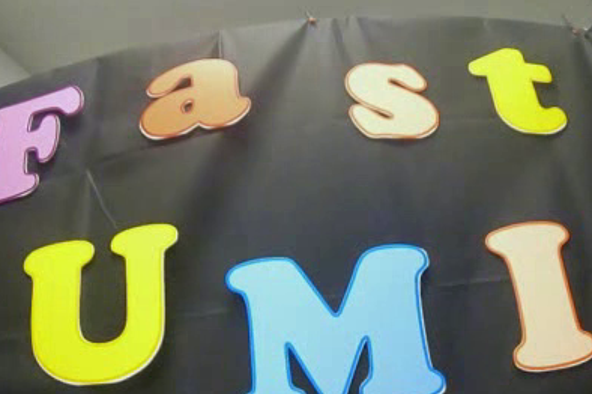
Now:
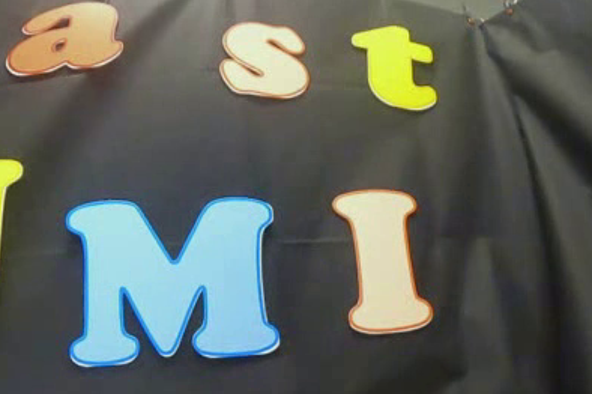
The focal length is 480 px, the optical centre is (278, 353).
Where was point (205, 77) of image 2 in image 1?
[336, 125]
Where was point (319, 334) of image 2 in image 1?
[485, 376]
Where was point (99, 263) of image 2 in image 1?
[263, 320]
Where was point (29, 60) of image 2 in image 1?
[162, 123]
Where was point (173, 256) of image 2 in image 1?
[334, 308]
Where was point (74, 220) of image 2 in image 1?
[234, 279]
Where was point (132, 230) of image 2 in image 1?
[292, 285]
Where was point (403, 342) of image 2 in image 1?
[569, 377]
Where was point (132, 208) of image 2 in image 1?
[289, 263]
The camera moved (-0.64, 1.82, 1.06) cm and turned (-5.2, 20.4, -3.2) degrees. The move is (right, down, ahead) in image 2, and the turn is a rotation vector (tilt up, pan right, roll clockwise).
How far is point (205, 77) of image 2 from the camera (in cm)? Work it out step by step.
Match in image 1: (336, 125)
Lens distortion: too large to triangulate
Depth by eye ≈ 74.7 cm
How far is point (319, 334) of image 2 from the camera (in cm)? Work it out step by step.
Match in image 1: (485, 376)
Lens distortion: too large to triangulate
Depth by eye ≈ 81.4 cm
